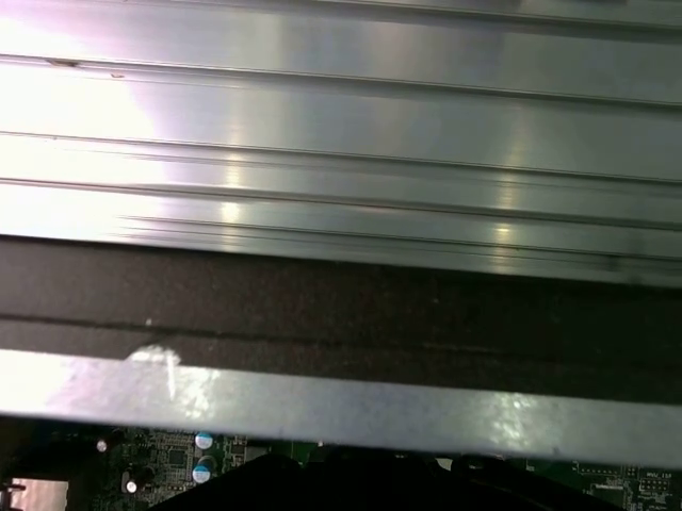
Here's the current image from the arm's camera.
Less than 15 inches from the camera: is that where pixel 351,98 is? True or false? true
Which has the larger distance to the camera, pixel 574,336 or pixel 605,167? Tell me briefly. My answer is pixel 605,167.
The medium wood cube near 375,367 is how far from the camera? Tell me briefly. I don't see any medium wood cube in this image.
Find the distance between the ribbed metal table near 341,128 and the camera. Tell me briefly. The ribbed metal table near 341,128 sits about 8.0 inches away.
